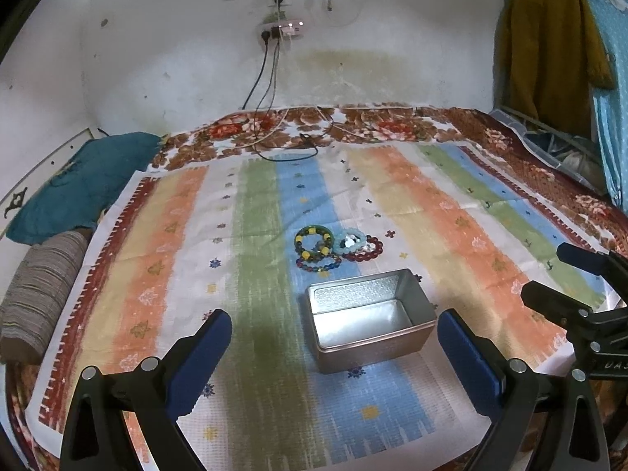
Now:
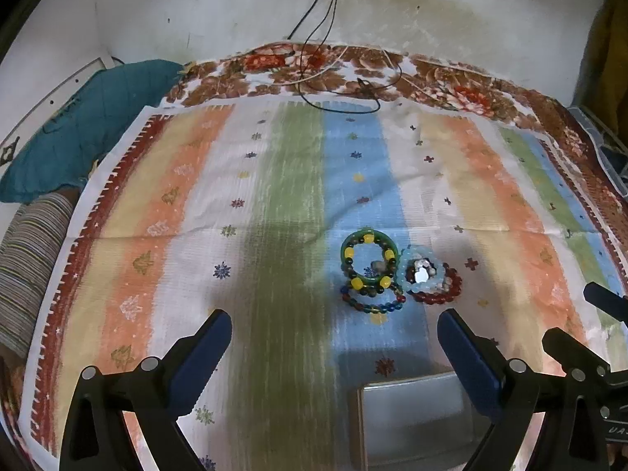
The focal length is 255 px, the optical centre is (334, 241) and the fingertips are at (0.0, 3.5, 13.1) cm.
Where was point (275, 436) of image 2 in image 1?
[258, 354]
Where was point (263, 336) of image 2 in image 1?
[247, 293]
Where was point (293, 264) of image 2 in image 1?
[263, 253]
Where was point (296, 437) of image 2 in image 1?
[274, 353]
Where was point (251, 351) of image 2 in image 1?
[239, 304]
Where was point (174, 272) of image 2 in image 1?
[180, 269]
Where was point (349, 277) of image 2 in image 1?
[300, 253]
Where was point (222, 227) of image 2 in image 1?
[212, 239]
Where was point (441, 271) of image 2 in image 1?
[363, 239]
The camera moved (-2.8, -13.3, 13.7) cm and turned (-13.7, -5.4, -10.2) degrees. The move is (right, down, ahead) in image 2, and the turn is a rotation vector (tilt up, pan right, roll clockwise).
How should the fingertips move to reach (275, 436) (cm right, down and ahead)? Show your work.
Same point in image 1: (258, 354)
Lens distortion: too large to triangulate
Estimated depth: about 18.6 cm
Right of the camera: about -5.7 cm
Down from the camera: about 18.7 cm
Offset = (right, down, depth) - fingertips = (-5.7, 18.7, 18.6) - (0.0, 3.5, 13.1) = (-5.7, 15.2, 5.5) cm
Would the fingertips close on that exact spot? no
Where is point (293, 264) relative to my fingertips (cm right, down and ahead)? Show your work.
Same point in image 1: (263, 253)
Lens distortion: small
Without the rotation = (263, 253) rotated by (13.7, 5.4, 10.2) degrees = (291, 181)
Parallax in y = 181 - 264 = -83 px
Pixels from centre = 181 - 241 = -60 px
Depth = (focal length * move down - pixels from centre * move ahead) / parallax = (255 * (-13.3) - (-60) * 13.7) / (-83) = (-3391.5 - (-822)) / (-83) = -2569.5 / (-83) = 31.0 cm
Right of the camera: about -5.1 cm
Down from the camera: about 2.9 cm
Offset = (right, down, depth) - fingertips = (-5.1, 2.9, 31.0) - (0.0, 3.5, 13.1) = (-5.1, -0.6, 17.9) cm
Would the fingertips close on that exact spot? no
